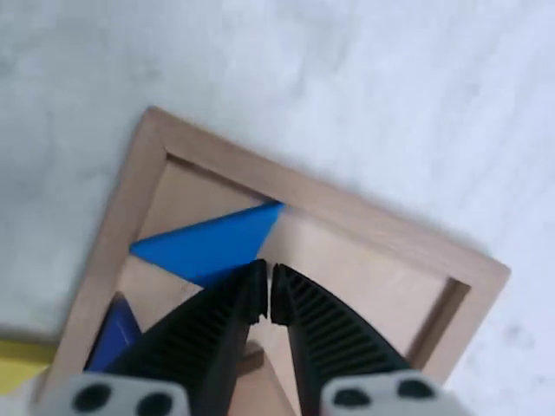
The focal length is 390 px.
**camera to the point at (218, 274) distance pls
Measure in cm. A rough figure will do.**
It's roughly 12 cm from the lens.

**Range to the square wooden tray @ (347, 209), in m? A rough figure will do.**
The depth is 0.12 m.

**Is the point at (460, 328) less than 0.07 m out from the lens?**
no

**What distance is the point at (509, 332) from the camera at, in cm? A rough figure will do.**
That's 14 cm.

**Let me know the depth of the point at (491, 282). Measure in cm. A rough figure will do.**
I'd say 13 cm.

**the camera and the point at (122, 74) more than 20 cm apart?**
no

